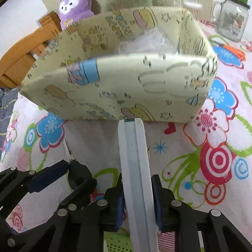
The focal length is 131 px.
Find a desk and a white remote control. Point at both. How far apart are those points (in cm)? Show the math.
Desk: pixel (246, 148), depth ≈ 13.2 cm
White remote control: pixel (134, 169), depth ≈ 9.0 cm
Gap across the image ≈ 14.7 cm
Depth gap = 13.2 − 9.0 = 4.2 cm
Straight-line distance = √(gap across the image² + depth gap²) = √(14.7² + 4.2²) = 15.3 cm
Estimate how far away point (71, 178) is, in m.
0.133
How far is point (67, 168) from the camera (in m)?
0.138
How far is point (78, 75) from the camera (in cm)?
8.0
